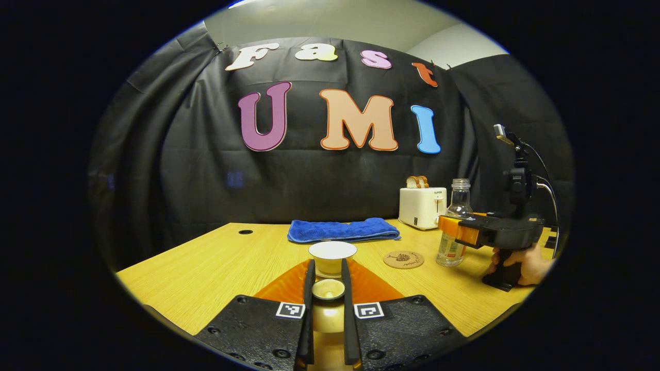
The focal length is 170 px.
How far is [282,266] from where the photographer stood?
0.960 feet

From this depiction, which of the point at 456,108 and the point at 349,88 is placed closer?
the point at 349,88

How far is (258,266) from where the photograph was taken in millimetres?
284

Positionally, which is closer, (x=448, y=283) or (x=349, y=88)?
(x=448, y=283)

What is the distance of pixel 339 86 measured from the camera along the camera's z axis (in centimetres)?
61.1

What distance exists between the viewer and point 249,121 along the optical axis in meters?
0.578

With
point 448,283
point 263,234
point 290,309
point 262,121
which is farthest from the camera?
point 262,121

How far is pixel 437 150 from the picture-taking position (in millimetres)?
678

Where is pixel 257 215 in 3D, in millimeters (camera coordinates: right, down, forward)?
(-311, 126, 653)

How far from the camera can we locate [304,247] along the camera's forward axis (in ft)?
1.365

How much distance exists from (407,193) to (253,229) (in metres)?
0.615

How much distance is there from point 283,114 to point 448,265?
26.44 inches

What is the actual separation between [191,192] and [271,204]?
375mm

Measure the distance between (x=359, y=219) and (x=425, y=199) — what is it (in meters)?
0.304

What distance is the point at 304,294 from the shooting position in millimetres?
78

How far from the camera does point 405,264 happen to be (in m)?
0.278

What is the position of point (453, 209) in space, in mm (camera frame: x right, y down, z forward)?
(227, 43, 237)
